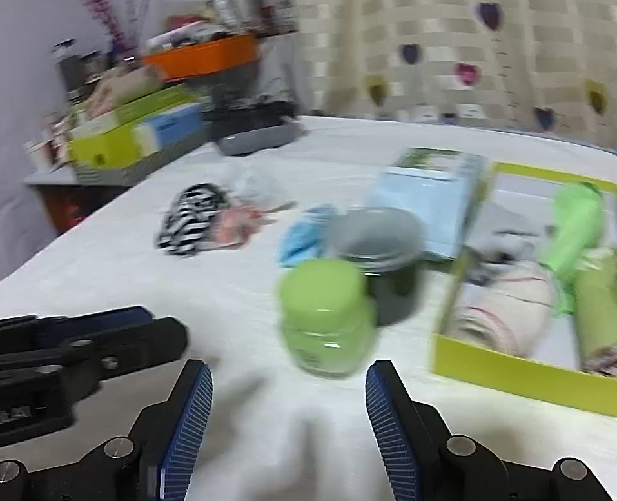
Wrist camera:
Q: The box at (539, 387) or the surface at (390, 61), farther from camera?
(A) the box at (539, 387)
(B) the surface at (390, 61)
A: (B)
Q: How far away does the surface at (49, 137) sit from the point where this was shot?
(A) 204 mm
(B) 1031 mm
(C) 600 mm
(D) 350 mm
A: (B)
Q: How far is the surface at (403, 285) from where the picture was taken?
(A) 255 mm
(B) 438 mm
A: (A)
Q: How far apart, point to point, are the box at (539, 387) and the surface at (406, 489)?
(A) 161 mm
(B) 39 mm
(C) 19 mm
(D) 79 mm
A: (A)
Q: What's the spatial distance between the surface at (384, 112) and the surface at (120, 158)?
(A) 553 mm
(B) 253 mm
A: (A)
